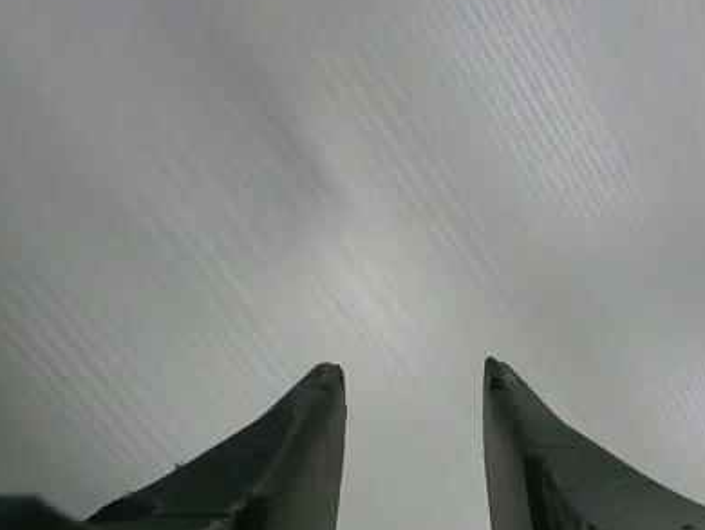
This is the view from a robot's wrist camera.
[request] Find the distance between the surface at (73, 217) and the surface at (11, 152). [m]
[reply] 0.024 meters.
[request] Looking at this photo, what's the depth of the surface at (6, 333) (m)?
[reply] 0.219 meters.
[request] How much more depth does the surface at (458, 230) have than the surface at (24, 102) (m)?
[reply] 0.038 meters.
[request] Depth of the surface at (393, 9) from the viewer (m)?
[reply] 0.217 meters.
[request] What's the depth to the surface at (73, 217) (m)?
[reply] 0.214 meters.
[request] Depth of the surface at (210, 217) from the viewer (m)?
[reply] 0.222 meters.
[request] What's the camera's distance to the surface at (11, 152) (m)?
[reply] 0.206 meters.
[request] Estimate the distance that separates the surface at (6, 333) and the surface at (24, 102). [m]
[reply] 0.069 meters.
